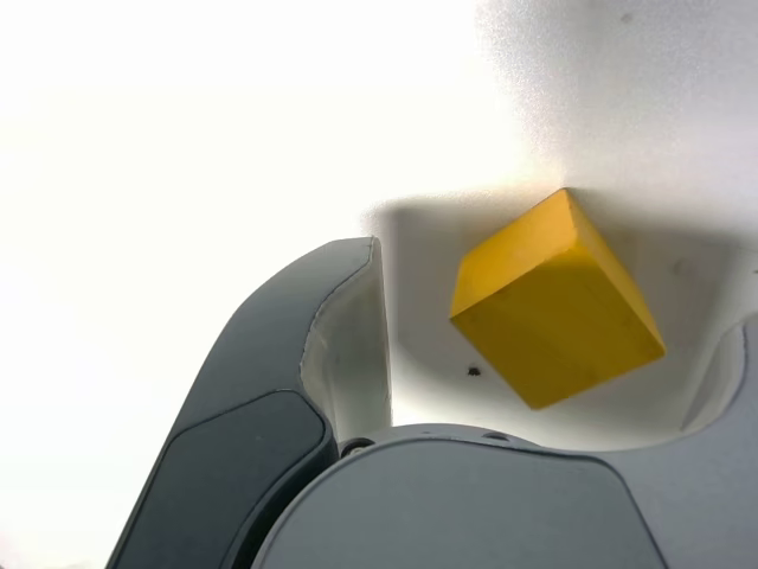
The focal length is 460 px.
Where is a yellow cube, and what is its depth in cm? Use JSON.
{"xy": [553, 301], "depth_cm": 11.6}
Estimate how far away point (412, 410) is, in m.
0.203
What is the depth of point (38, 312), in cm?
23.5
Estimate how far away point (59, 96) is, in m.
0.169
